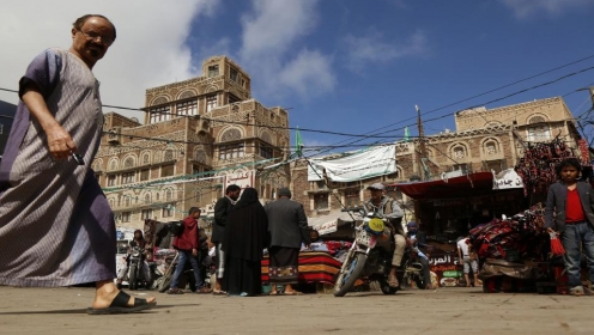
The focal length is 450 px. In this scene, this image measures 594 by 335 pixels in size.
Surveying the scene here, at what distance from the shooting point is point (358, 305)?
3365 mm

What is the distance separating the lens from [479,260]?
21.4 ft

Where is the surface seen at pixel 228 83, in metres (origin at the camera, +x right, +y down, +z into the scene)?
(-7.56, -9.24, 48.91)

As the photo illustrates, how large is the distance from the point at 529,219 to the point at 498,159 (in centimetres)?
2729

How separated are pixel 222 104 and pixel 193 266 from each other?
4088cm

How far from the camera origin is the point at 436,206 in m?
12.5

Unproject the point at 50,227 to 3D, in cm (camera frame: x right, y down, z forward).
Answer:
(-139, 34, 248)

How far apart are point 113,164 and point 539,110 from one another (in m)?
40.1

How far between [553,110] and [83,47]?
147 feet

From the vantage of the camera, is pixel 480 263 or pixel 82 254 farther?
pixel 480 263

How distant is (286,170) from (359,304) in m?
34.5

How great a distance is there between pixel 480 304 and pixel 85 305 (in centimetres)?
326

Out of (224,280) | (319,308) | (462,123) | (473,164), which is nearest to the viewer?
(319,308)

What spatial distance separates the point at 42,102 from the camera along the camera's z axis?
97.1 inches

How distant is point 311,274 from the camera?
23.1ft

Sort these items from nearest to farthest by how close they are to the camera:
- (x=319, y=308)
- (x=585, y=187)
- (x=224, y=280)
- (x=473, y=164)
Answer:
(x=319, y=308)
(x=585, y=187)
(x=224, y=280)
(x=473, y=164)

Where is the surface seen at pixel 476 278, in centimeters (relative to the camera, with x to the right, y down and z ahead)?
(395, 245, 995)

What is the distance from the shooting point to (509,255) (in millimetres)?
5969

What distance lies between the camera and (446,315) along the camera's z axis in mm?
2365

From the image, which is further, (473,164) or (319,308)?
(473,164)

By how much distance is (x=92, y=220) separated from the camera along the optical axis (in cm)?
265

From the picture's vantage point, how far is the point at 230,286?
6112 mm

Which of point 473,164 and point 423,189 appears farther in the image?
point 473,164
